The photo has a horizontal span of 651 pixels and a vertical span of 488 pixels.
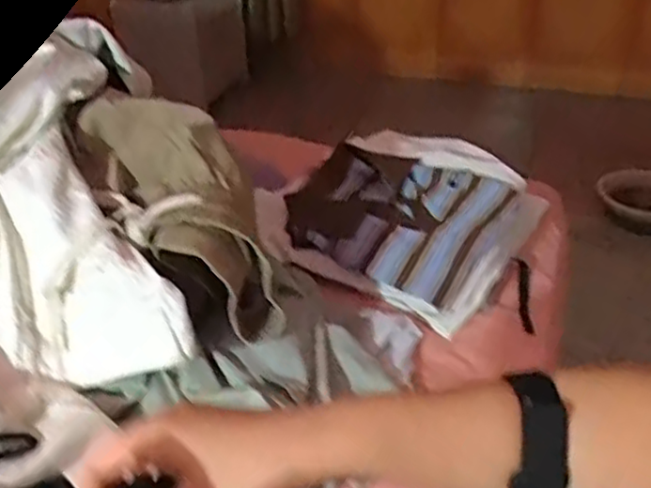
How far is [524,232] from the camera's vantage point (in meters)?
0.901

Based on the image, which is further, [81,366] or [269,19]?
[269,19]

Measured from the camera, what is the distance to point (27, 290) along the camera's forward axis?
692mm

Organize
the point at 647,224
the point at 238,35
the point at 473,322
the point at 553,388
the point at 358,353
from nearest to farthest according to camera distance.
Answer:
the point at 553,388, the point at 358,353, the point at 473,322, the point at 647,224, the point at 238,35

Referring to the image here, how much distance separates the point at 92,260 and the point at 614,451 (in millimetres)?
477

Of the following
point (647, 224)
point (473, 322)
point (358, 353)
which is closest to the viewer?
point (358, 353)

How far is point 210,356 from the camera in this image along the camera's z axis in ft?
2.307

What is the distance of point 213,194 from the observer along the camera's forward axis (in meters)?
0.654

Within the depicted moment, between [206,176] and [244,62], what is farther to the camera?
[244,62]

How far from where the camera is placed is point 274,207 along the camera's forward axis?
0.903m

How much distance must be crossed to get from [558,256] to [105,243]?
0.611m

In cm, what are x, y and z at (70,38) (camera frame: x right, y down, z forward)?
(-30.3, -24.4, 81.8)

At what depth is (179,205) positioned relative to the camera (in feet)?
2.082

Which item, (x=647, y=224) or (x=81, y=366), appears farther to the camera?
(x=647, y=224)

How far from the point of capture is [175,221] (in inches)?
24.84

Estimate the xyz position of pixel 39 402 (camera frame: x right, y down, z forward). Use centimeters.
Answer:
(-26.7, 14.8, 64.3)

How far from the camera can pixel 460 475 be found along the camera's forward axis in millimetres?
335

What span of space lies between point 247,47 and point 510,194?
78.26 inches

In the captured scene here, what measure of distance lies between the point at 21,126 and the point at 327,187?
365 mm

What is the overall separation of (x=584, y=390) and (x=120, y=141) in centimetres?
56.7

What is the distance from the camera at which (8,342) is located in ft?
2.234

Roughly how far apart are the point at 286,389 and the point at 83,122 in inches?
14.32

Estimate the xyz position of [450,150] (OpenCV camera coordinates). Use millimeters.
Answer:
(174, -131, 961)
